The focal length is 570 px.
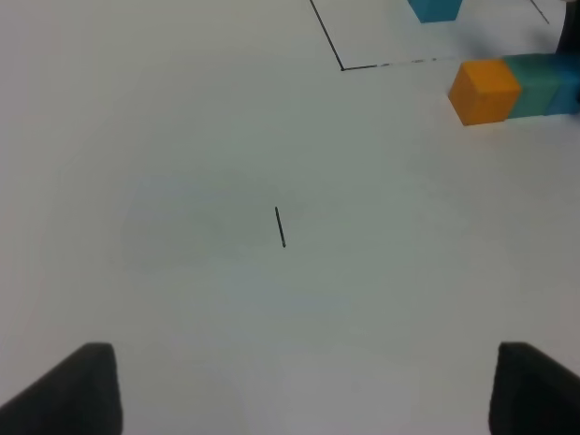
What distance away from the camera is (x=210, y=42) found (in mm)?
555

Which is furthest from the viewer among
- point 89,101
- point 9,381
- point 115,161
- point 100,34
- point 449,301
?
point 100,34

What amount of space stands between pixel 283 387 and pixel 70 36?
0.392m

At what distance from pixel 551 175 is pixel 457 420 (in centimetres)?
23.4

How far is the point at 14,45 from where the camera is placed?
1.754 ft

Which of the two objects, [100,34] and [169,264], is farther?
[100,34]

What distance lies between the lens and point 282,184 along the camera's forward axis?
1.507 ft

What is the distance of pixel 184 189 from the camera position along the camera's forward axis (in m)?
0.450

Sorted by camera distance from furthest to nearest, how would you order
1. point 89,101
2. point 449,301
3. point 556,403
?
1. point 89,101
2. point 449,301
3. point 556,403

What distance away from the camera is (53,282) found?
1.301ft

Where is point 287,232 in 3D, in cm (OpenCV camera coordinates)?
(-0.2, 1.1, 43.3)

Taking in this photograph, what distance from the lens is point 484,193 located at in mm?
467

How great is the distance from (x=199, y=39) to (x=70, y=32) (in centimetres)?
12.3

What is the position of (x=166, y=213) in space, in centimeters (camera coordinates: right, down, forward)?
(-9.5, -0.3, 43.5)

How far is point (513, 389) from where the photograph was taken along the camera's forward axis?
10.9 cm

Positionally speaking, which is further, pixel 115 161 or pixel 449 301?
pixel 115 161

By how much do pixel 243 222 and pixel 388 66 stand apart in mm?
229

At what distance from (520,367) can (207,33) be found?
0.517 metres

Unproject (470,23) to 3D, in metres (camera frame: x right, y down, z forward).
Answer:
(0.187, -0.201, 0.597)

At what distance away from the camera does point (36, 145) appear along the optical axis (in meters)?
0.466

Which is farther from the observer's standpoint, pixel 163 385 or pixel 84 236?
pixel 84 236

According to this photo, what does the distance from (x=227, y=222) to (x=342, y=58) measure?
0.221 metres

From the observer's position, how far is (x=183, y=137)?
482 millimetres
